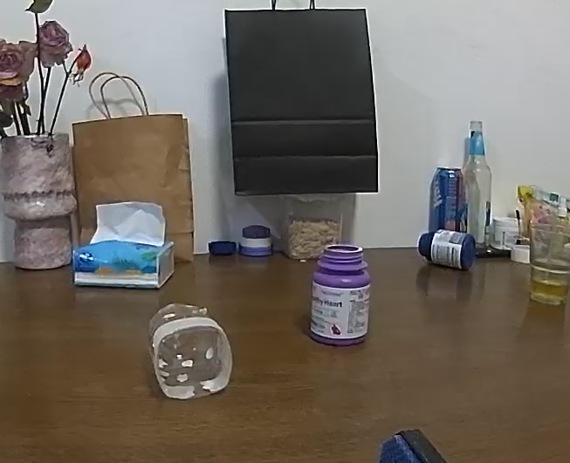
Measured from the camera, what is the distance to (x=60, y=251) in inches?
34.89

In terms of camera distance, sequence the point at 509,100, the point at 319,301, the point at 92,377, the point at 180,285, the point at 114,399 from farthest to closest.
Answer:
the point at 509,100 → the point at 180,285 → the point at 319,301 → the point at 92,377 → the point at 114,399

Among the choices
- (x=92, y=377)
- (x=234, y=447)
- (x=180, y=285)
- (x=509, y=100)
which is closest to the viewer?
(x=234, y=447)

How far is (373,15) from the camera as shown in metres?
1.043

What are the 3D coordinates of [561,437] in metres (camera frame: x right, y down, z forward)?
(0.238, 0.157, 0.378)

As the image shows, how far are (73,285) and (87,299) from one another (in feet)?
0.275

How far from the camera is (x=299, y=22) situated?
0.889m

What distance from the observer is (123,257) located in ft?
2.483

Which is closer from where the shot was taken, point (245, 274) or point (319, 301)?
point (319, 301)

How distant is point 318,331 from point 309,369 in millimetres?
73

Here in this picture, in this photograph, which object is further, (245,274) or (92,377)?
(245,274)

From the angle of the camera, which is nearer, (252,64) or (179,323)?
(179,323)

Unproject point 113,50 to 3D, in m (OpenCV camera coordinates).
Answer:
(-0.310, -0.351, 0.943)

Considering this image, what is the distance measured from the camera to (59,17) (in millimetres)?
908

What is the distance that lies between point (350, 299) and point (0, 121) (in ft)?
2.126

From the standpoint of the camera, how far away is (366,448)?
370 mm

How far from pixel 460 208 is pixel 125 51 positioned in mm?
736

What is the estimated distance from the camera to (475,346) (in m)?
0.571

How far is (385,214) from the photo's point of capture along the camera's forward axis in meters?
1.112

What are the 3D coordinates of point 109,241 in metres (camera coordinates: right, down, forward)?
(-0.267, 0.015, 0.792)

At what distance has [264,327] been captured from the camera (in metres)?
0.619

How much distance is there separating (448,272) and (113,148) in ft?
2.064

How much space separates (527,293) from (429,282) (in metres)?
0.165
